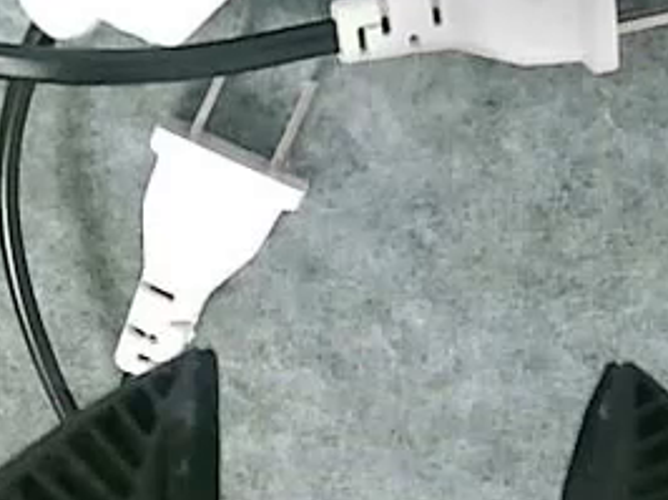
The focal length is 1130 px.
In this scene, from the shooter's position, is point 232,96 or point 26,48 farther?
point 232,96

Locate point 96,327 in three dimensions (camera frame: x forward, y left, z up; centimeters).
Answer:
(18.7, 3.9, -1.3)

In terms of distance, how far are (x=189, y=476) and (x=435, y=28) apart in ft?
0.243

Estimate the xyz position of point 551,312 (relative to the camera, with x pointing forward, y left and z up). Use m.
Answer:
(0.182, -0.035, -0.010)

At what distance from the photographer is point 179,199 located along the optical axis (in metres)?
0.167

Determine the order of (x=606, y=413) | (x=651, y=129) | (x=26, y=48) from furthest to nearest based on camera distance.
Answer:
(x=651, y=129) → (x=26, y=48) → (x=606, y=413)

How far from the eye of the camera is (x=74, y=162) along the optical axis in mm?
178

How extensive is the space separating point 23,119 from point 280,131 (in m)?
0.039

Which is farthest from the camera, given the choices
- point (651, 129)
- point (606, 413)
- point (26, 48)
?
point (651, 129)

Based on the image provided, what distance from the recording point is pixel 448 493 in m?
0.193

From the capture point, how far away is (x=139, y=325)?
0.174m

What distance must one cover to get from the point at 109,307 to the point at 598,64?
8.7cm

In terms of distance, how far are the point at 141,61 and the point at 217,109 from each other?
2.3 centimetres

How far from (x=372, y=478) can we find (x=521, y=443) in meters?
0.026

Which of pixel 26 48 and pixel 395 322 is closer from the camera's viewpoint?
pixel 26 48

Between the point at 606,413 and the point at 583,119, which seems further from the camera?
the point at 583,119

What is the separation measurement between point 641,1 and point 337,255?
0.060m

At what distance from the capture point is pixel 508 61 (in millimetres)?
163

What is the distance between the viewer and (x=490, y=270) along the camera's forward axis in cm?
18.1

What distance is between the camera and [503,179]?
0.176 metres

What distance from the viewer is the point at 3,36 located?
0.173 m

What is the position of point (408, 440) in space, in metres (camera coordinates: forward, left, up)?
(0.191, -0.012, -0.032)

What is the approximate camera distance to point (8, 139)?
16.5 centimetres
